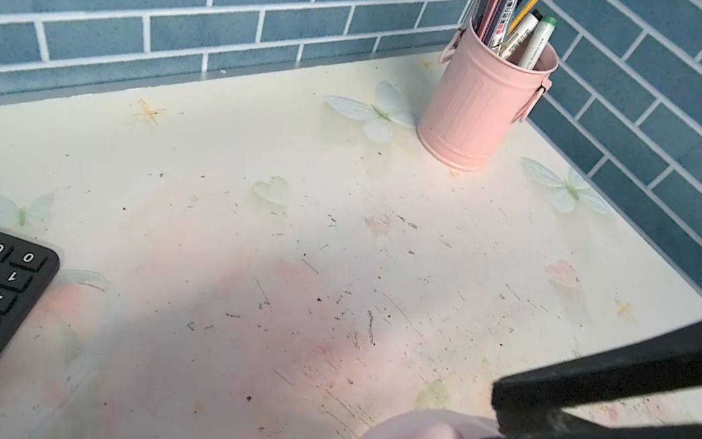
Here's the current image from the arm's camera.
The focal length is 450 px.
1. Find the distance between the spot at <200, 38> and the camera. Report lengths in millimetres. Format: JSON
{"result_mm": 476}
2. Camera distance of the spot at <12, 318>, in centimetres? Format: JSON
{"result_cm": 24.8}
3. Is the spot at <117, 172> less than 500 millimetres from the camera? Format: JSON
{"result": true}
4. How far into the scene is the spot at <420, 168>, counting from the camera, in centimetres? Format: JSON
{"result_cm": 49.8}
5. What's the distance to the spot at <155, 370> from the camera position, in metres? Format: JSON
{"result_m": 0.273}
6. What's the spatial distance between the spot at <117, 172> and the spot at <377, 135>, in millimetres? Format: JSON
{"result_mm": 265}
